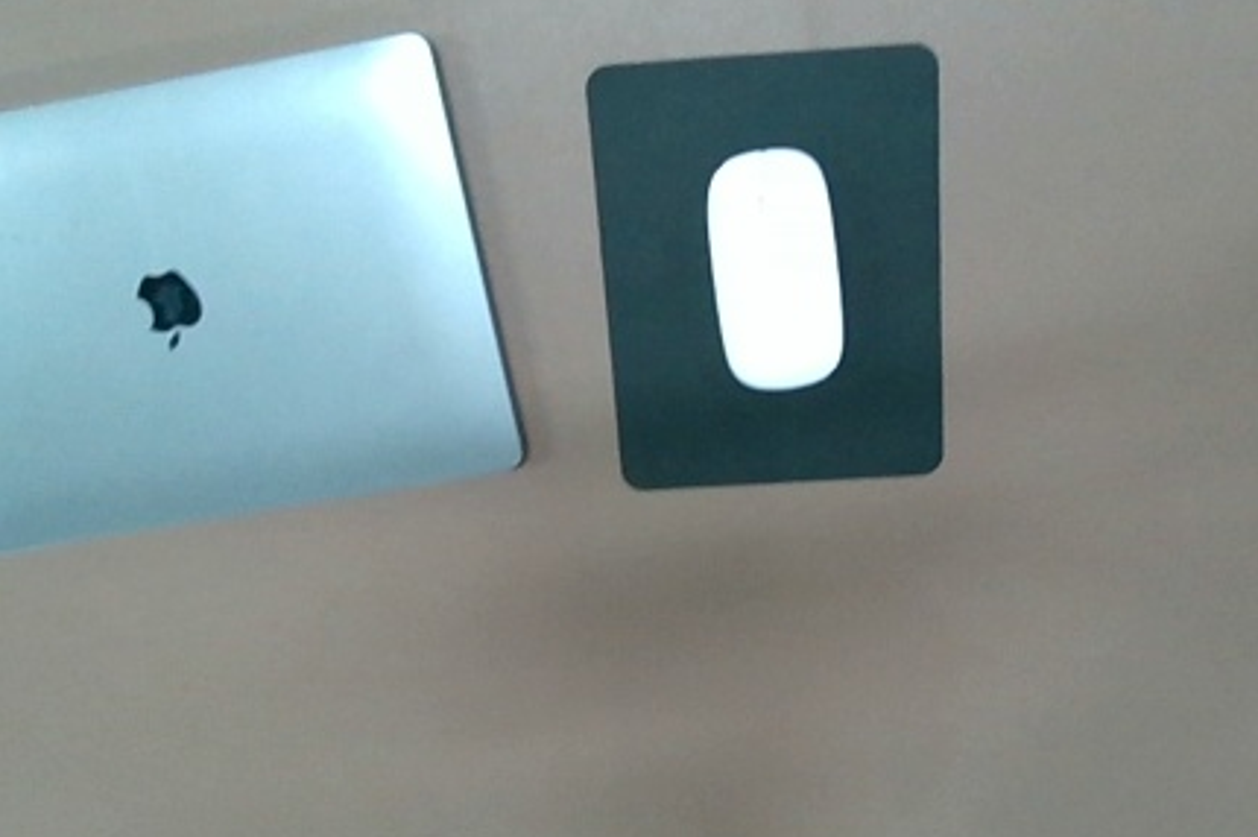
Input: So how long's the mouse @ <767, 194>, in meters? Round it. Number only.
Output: 0.12
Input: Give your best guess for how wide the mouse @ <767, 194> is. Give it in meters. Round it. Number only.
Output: 0.06
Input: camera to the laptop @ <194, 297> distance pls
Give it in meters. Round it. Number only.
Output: 0.55
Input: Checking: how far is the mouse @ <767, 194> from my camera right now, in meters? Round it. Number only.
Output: 0.54
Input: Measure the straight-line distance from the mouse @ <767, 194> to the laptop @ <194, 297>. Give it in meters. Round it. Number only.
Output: 0.28
